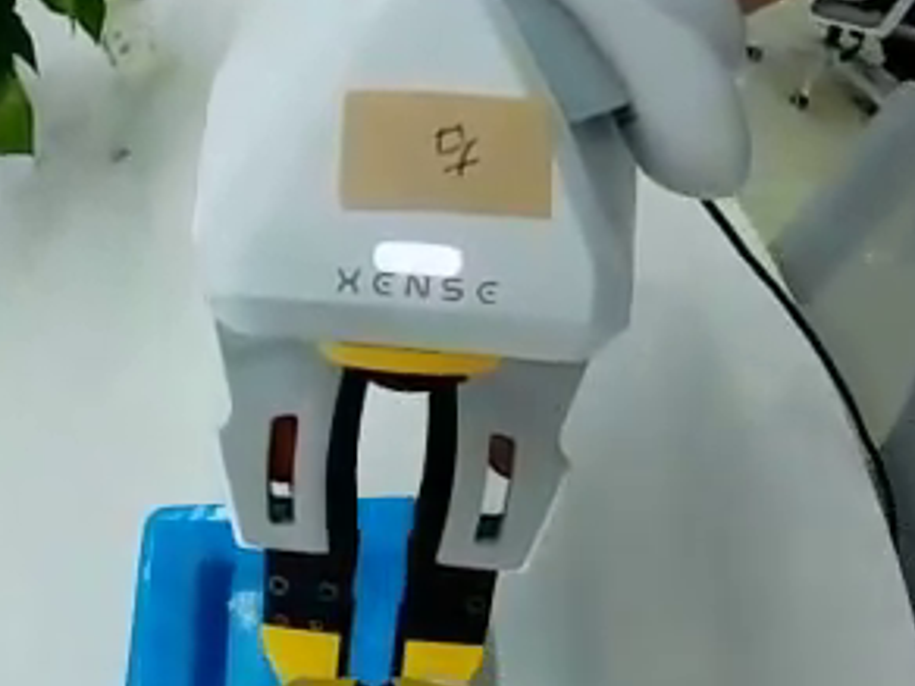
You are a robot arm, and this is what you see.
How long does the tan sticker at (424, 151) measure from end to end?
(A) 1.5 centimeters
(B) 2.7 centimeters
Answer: (B) 2.7 centimeters
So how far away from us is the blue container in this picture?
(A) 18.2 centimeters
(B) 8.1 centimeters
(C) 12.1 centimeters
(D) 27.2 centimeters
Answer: (D) 27.2 centimeters
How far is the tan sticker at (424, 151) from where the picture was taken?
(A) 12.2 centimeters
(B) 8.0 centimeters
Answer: (B) 8.0 centimeters
